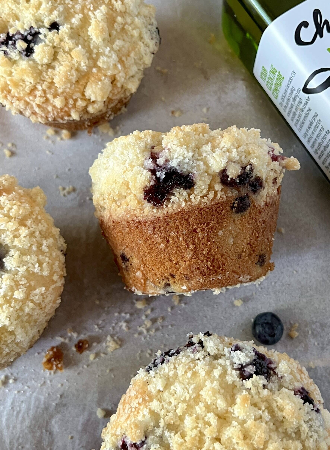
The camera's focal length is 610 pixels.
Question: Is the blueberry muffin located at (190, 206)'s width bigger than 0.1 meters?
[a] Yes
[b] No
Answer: b

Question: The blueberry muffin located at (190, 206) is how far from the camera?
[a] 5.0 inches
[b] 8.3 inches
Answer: b

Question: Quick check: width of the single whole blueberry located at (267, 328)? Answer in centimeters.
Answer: 1.3 centimeters.

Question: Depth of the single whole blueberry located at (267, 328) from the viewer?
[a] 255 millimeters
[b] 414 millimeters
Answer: a

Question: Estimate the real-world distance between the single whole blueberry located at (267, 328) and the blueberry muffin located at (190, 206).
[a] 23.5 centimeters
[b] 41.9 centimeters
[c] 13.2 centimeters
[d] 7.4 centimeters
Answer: d

